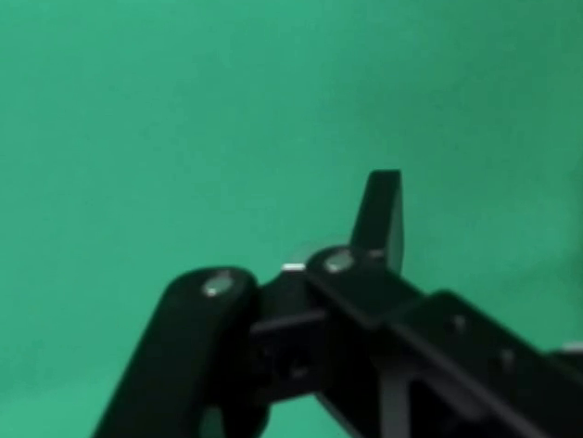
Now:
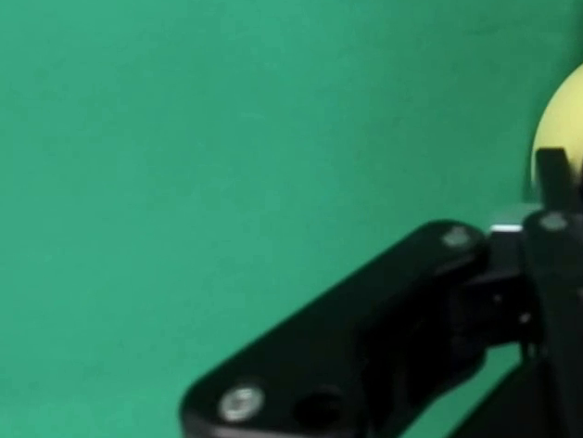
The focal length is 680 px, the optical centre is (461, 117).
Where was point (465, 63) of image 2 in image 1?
[520, 27]
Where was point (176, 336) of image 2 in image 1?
hidden
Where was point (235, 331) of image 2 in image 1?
hidden
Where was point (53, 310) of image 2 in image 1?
[165, 279]
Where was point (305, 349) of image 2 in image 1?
on the gripper
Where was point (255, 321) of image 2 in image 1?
hidden
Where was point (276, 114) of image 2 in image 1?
[348, 89]
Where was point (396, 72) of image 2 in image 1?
[455, 41]
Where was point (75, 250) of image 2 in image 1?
[179, 224]
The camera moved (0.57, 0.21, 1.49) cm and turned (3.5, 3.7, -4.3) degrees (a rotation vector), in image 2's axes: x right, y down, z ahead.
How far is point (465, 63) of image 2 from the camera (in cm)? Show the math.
In image 1: (520, 27)
Lens distortion: small
With the camera's turn undone = (520, 27) rotated by (-3.5, -3.7, 4.3) degrees = (481, 72)
Parallax in x = 481 - 465 = 16 px
Pixels from centre = 481 - 461 = 20 px
Depth = (focal length * move right - pixels from centre * move ahead) / parallax = (680 * 0.57 - 20 * 1.49) / 16 = (387.6 - 29.8) / 16 = 357.8 / 16 = 22.4 cm
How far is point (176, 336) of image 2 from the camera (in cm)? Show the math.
In image 1: hidden, so can't triangulate
Depth by eye: about 23.7 cm
